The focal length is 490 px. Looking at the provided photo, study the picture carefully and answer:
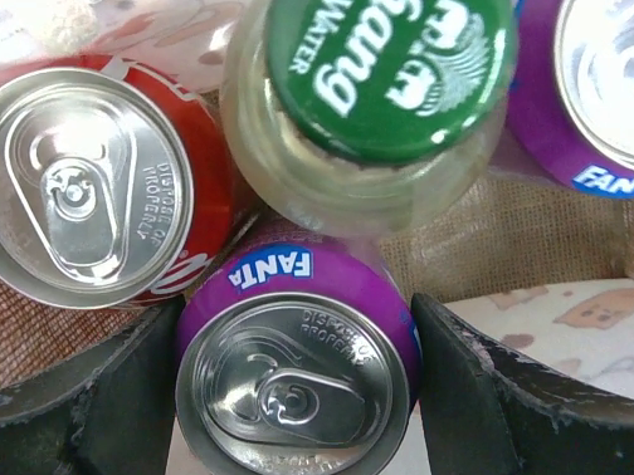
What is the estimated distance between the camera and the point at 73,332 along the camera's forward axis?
146 mm

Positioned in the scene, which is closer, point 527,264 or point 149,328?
point 149,328

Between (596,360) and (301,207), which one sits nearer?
(301,207)

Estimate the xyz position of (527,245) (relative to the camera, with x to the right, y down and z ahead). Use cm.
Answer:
(9.3, 0.4, 21.9)

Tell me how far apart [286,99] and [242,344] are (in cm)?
7.0

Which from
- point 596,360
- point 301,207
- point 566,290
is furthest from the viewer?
point 566,290

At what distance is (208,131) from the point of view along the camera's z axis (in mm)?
118

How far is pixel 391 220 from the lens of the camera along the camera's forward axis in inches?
3.98

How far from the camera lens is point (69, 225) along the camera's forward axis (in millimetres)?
106

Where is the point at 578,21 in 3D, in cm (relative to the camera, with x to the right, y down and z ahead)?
(5.4, -4.5, 10.2)

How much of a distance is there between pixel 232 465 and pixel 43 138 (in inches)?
3.30

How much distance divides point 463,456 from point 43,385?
0.251 ft

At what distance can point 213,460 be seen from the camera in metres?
0.111

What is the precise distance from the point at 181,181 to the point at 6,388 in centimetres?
5.1

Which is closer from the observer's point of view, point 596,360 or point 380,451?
point 380,451

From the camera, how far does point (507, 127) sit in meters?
0.122

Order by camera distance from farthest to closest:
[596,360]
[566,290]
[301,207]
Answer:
[566,290], [596,360], [301,207]

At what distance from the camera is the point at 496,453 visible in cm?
7.8

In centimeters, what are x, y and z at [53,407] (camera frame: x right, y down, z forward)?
(-3.7, 2.4, 6.7)

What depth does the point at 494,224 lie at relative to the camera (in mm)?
218

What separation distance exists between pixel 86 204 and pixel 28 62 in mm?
30

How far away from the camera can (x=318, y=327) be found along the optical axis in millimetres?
107

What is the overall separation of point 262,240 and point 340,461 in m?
0.055
